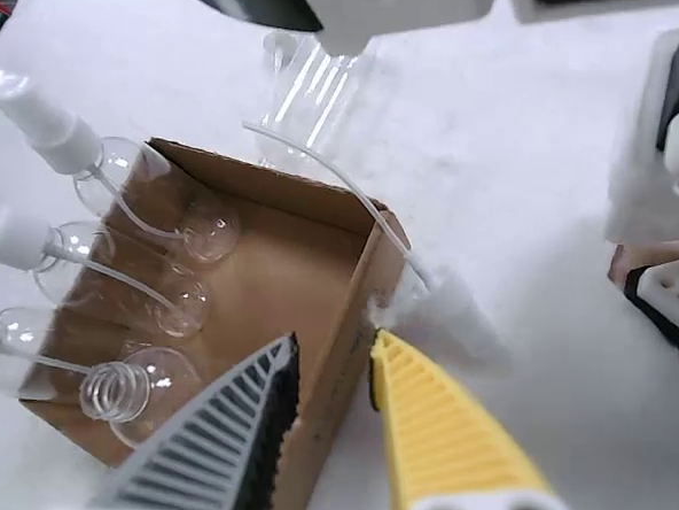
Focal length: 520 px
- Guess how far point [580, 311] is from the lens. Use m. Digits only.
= 0.243
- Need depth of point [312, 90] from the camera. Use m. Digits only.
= 0.335
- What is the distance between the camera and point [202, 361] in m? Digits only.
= 0.289
